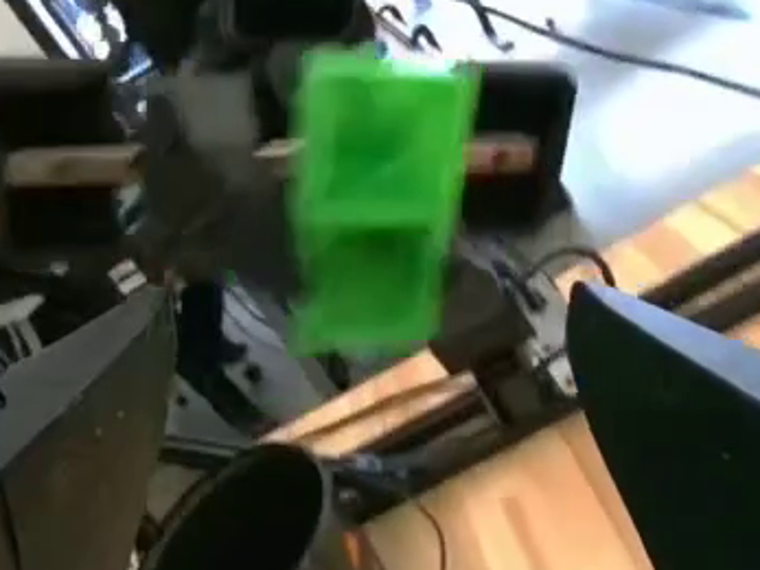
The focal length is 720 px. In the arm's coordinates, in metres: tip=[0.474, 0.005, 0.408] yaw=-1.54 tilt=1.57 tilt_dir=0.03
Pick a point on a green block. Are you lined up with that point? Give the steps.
Green block: at (373, 191)
Going straight down, the gripper lands: below the picture
Gap right in the picture: about 0.003 m
Gap up in the picture: about 0.044 m
Picture right, in the arm's axes = (cos(yaw), sin(yaw)) = (cos(-1.54), sin(-1.54)) = (0.031, -1.000)
Picture up, in the arm's axes = (-sin(yaw), cos(yaw)) = (1.000, 0.031)
Move = gap right * picture right + gap up * picture up = 0.003 * (0.031, -1.000) + 0.044 * (1.000, 0.031) = (0.044, -0.002) m
Goal = tip + move = (0.474, 0.005) + (0.044, -0.002) = (0.518, 0.003) m
Distance to move = sqrt(0.044^2 + (-0.002)^2) = 0.044 m
Lined up (within 0.02 m)? 0.044 >= 0.02, so no
